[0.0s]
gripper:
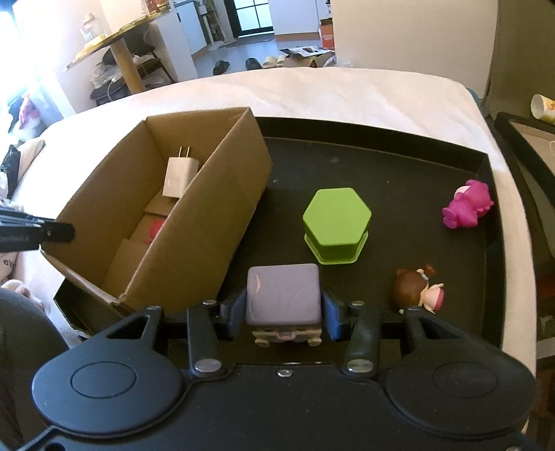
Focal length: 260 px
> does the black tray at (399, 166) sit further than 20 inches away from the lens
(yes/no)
no
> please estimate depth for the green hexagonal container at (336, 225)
8 inches
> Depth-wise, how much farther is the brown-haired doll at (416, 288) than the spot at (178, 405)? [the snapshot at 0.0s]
5 inches
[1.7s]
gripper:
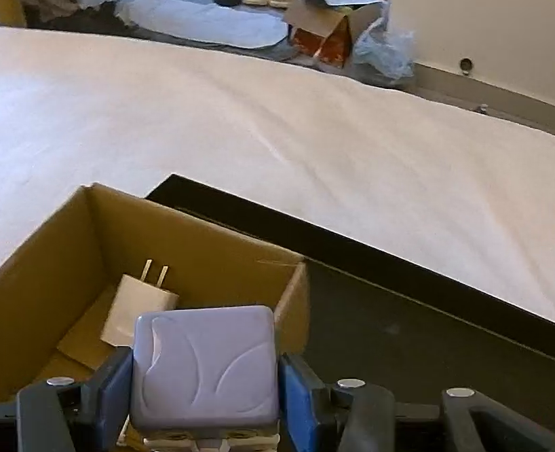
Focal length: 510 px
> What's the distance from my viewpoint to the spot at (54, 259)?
12 inches
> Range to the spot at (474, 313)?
15 inches
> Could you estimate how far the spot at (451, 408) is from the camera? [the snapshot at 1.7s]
3 inches
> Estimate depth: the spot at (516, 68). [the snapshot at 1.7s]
55 inches
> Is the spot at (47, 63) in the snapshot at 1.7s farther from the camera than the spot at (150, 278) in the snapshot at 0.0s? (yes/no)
yes
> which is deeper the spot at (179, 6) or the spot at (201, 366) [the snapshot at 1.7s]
the spot at (179, 6)
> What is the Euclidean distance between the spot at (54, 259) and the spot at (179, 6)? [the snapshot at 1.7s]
71 inches
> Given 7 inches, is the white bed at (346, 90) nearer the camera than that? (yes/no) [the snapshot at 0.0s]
no
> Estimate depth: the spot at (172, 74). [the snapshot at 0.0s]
60 inches
